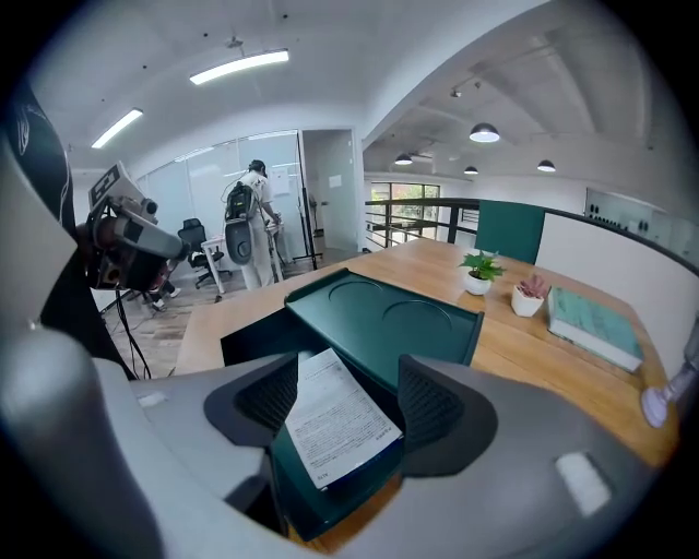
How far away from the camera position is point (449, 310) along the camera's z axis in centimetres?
18.7

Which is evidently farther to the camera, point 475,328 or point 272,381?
point 475,328

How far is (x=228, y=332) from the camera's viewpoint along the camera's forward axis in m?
0.274

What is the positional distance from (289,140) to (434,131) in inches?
146.76

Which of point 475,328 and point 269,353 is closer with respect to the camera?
point 475,328

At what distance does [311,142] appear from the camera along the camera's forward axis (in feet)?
8.888

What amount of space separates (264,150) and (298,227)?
149.8 centimetres

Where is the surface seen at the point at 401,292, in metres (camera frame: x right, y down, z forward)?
(0.080, 0.025, 0.240)

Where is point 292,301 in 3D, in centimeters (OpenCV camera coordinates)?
(-8.6, 4.1, 24.4)

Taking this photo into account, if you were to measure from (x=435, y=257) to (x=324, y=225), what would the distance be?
3387 mm

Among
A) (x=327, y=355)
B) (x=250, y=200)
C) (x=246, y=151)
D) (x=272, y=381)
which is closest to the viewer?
(x=272, y=381)

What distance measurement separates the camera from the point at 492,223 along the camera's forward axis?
0.755m

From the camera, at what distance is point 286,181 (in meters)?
2.497

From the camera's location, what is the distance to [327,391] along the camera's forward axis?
0.156m

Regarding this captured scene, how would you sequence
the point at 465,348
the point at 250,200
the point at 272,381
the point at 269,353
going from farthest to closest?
the point at 250,200
the point at 269,353
the point at 465,348
the point at 272,381

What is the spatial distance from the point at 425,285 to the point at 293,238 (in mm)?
2833

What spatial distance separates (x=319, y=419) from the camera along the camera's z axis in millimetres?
129

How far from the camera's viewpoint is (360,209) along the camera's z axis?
2974 millimetres

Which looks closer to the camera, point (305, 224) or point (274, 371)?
point (274, 371)

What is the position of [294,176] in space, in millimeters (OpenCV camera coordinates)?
(-917, -1689, 2493)

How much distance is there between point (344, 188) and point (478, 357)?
10.796ft

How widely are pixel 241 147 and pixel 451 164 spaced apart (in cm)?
577.3

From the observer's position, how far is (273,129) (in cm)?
207.0
